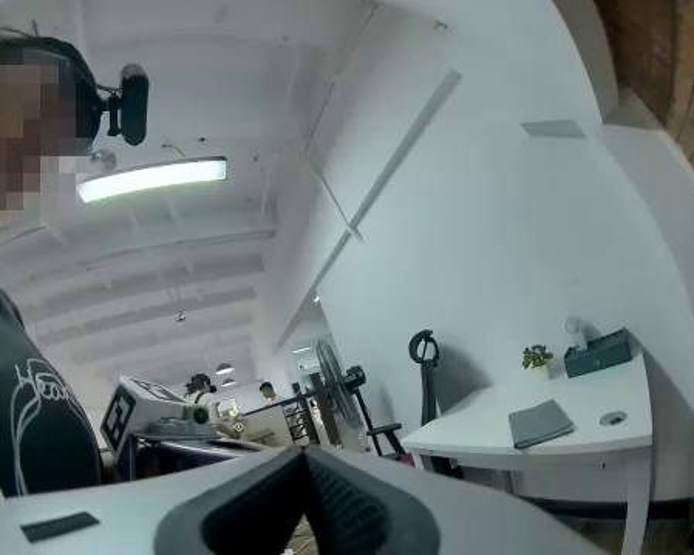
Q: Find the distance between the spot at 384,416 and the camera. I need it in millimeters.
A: 1788 mm
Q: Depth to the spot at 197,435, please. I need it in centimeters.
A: 16.0 cm
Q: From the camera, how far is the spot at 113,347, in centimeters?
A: 318.7 cm
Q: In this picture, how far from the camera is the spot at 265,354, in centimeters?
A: 436.6 cm
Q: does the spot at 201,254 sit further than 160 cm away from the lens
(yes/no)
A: yes
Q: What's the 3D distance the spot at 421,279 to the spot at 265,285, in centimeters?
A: 351.5 cm
